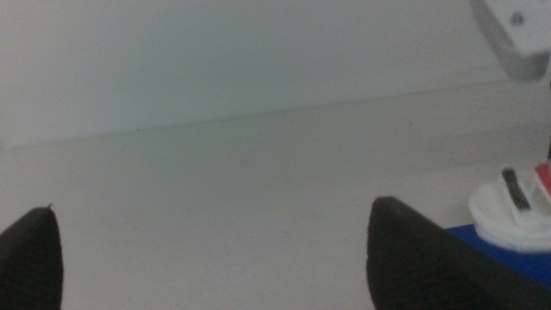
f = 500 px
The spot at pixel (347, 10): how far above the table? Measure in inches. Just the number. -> 4.7
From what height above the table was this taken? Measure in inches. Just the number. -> 11.0
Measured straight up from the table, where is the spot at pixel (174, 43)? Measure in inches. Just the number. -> 4.2
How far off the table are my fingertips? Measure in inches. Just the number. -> 8.0
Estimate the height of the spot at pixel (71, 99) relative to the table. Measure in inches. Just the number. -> 2.1
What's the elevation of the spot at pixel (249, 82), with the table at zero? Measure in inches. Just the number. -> 1.7
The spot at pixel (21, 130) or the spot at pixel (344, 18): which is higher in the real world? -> spot at pixel (344, 18)
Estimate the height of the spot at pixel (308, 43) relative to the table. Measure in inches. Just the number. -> 3.3
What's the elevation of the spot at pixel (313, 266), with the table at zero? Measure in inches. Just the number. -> 0.0
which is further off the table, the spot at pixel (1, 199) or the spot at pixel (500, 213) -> spot at pixel (500, 213)
